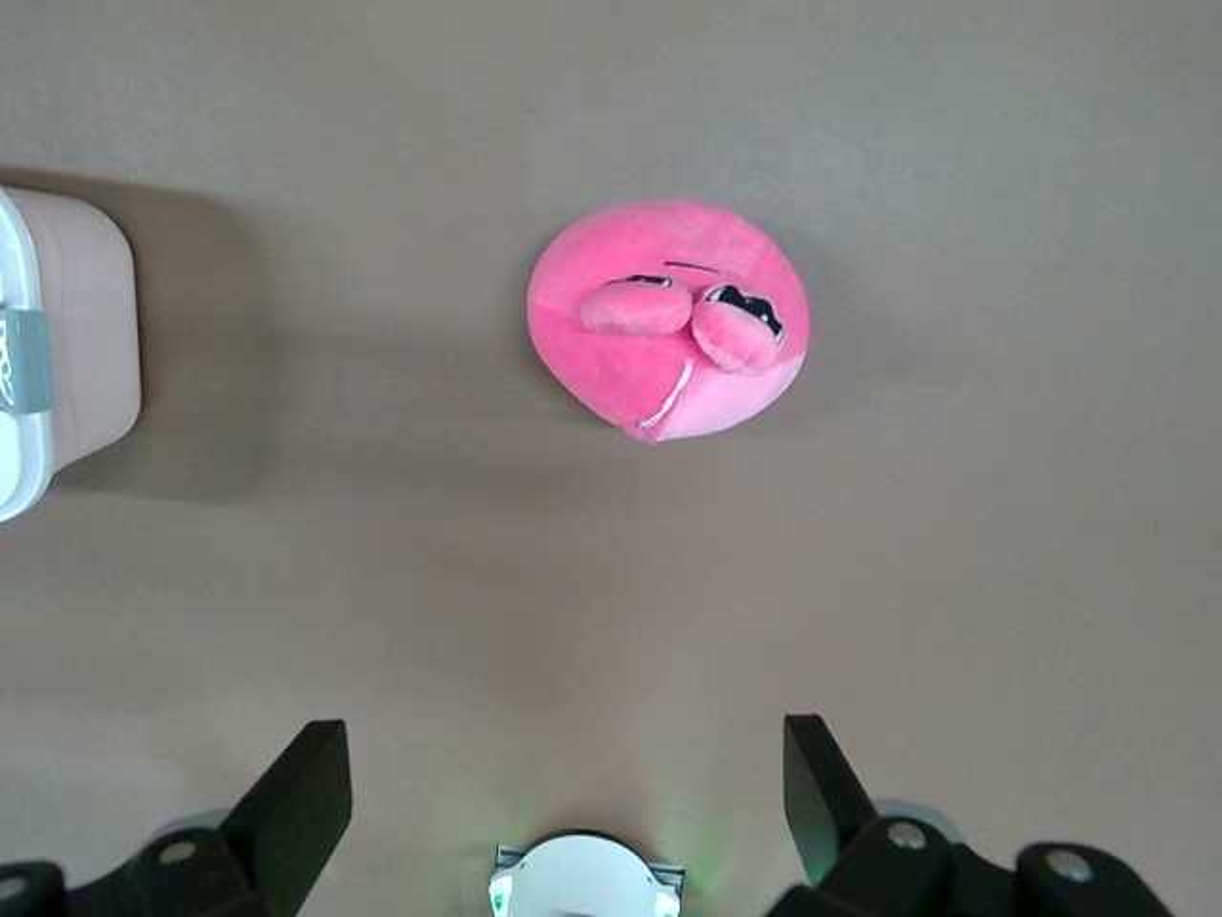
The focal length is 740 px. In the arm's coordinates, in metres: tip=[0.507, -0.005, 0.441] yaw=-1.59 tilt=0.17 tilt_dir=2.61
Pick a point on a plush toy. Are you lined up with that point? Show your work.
Plush toy: at (669, 316)
Where the gripper would land: (635, 421)
Offset right in the image: about 0.021 m
Offset up in the image: about 0.071 m
Image right, in the arm's axes = (cos(yaw), sin(yaw)) = (cos(-1.59), sin(-1.59)) = (-0.019, -1.000)
Image up, in the arm's axes = (-sin(yaw), cos(yaw)) = (1.000, -0.019)
Move = offset right * image right + offset up * image up = 0.021 * (-0.019, -1.000) + 0.071 * (1.000, -0.019) = (0.071, -0.022) m
New position = tip + move = (0.507, -0.005) + (0.071, -0.022) = (0.578, -0.027) m
Distance to move = sqrt(0.071^2 + (-0.022)^2) = 0.074 m
Lined up (within 0.02 m)? 0.074 >= 0.02, so no
